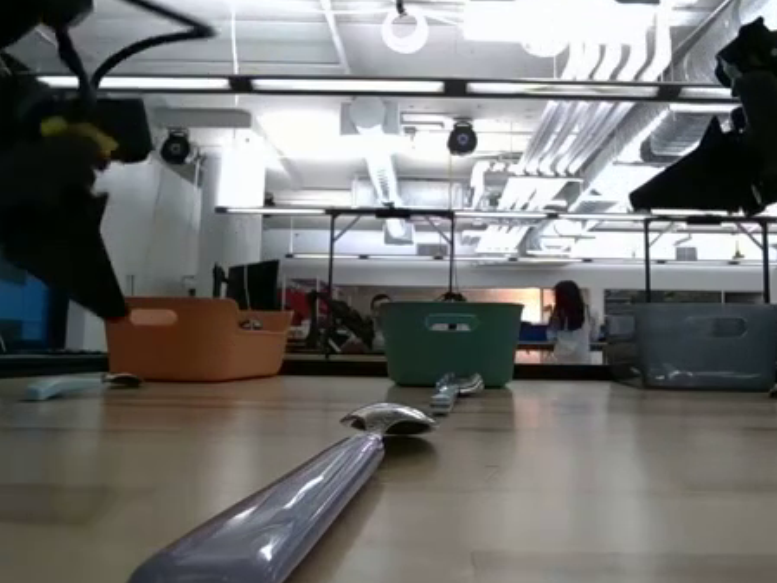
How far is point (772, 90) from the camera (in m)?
0.31
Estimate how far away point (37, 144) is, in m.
0.26
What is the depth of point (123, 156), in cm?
38.5
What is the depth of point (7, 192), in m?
0.26
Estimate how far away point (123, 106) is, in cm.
34.8
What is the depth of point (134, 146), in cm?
36.4
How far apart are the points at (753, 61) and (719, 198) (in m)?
0.09
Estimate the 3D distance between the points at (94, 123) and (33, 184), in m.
0.09
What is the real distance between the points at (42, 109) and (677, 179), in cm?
40.7
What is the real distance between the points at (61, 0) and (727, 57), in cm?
40.2
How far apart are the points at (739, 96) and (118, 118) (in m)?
0.37
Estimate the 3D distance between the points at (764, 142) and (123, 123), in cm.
37.6
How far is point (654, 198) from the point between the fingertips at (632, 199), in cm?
1.9
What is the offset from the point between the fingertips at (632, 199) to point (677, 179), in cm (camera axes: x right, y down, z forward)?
2.3, -1.0, -2.7
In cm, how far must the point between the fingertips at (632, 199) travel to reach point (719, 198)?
6.3
